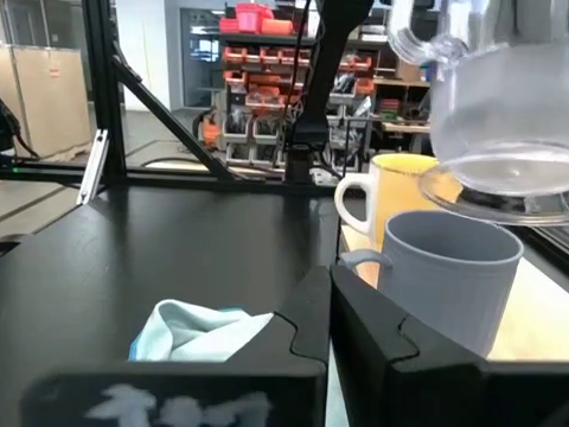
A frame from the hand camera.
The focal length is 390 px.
### Can you tell how far point [129, 217] is from the camera in millimeters?
593

### From the camera's point of view, how much farther is point [68, 77] than point [409, 341] in millimeters?
3440

### i need the depth for point [193, 37]
Use millimeters.
4482

### Which of point [43, 123] and point [349, 201] is at the front, depth-wise?
point [349, 201]

### Estimate the true distance between point [369, 381] and point [68, 77]. Use millimeters.
4166

### Say the depth of point [369, 381]. Use millimeters.
67

